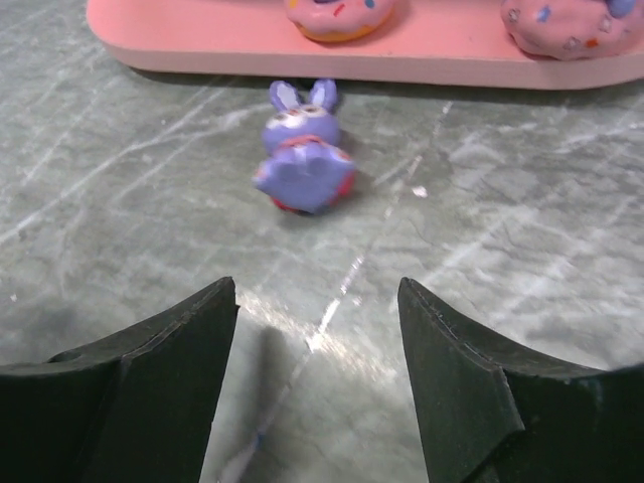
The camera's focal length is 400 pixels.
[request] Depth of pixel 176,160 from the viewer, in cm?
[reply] 22.6 centimeters
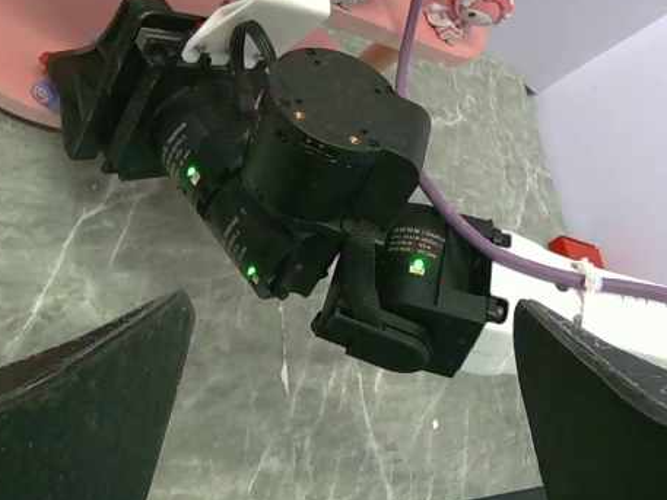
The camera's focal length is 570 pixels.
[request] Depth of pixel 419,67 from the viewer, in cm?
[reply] 80.2 centimeters
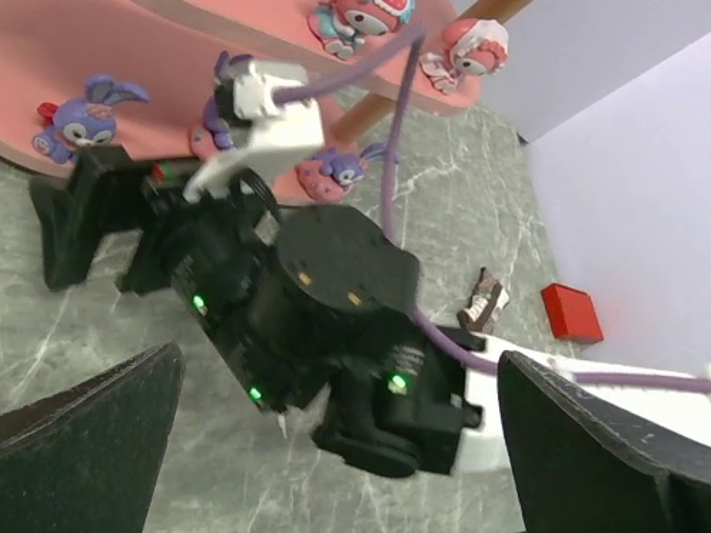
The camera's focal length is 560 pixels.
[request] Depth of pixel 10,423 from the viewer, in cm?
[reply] 9.1 centimeters
